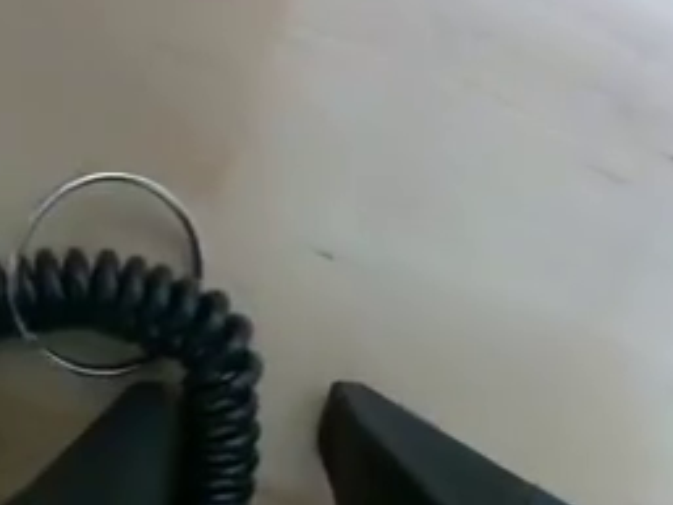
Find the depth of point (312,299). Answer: about 9.9 cm
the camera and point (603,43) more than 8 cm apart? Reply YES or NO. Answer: YES
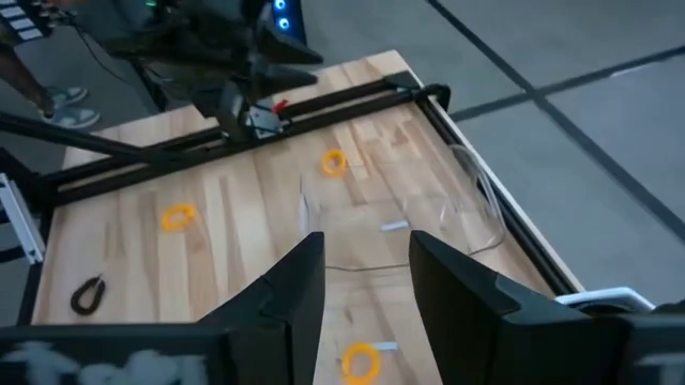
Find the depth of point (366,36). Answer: about 242.5 cm
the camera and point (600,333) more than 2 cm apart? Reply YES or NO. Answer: YES
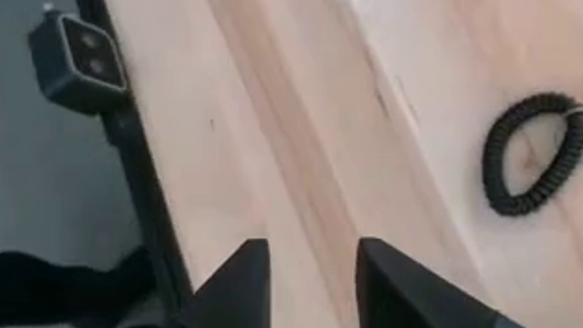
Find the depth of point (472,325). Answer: about 7.3 cm
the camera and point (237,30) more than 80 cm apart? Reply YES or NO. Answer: NO
